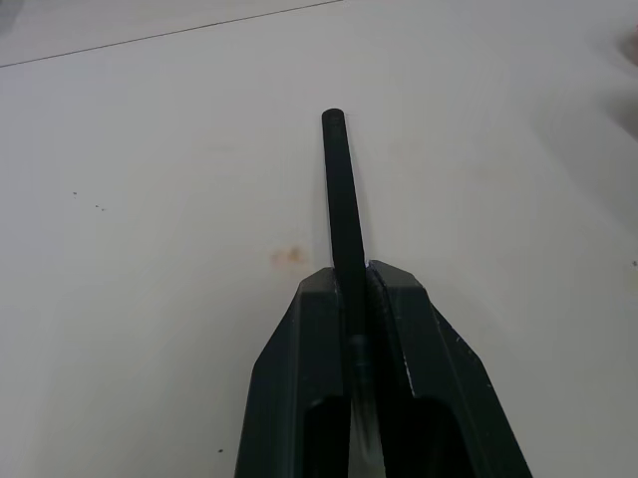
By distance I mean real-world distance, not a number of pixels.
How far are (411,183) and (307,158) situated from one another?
0.035 meters

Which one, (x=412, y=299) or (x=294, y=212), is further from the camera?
(x=294, y=212)

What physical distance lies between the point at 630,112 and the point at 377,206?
0.097 meters

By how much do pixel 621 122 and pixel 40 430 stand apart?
0.190m

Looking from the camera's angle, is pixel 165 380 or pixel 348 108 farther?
pixel 348 108

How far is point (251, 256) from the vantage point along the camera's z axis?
0.111 metres

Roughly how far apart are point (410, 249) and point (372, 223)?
0.045 ft

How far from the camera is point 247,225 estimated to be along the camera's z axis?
11.8 centimetres

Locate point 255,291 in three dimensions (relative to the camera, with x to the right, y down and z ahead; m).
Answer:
(-0.017, 0.014, 0.104)

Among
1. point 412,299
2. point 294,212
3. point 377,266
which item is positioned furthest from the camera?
point 294,212

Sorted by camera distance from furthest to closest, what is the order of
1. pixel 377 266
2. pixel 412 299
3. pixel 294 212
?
pixel 294 212 → pixel 377 266 → pixel 412 299

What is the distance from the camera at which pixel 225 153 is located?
0.138 meters

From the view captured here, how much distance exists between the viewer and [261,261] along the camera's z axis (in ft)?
0.361

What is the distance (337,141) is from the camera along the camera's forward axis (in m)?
0.130

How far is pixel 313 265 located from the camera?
10.6cm

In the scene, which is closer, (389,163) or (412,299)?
(412,299)

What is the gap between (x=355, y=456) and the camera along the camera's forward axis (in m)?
0.080

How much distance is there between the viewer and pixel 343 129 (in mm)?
134

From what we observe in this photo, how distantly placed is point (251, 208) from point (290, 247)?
2.1 centimetres

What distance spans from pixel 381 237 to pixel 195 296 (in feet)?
0.175

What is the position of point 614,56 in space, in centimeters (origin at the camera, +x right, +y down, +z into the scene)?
(11.6, -7.1, 15.0)

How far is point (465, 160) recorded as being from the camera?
0.125m

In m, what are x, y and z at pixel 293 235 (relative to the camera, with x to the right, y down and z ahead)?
(-0.007, -0.001, 0.114)
